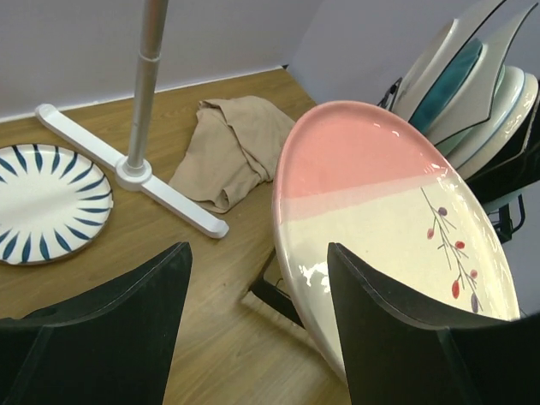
Query: Tell me the distance from the camera to the spot at (x=394, y=374).
Result: 68 mm
Query: Tell me the distance from the camera to the spot at (x=486, y=57).
Result: 411 mm
Query: Tell me the distance from the camera to the spot at (x=396, y=30).
Result: 763 mm
Query: Tell me the distance from the camera to the spot at (x=365, y=236).
Result: 200 mm
Query: Tell me the distance from the camera to the spot at (x=281, y=181).
Result: 178 mm
Query: Tell me the distance from the camera to the spot at (x=432, y=186).
Result: 257 mm
Query: Tell me the distance from the viewpoint to the spot at (x=185, y=139).
Result: 676 mm
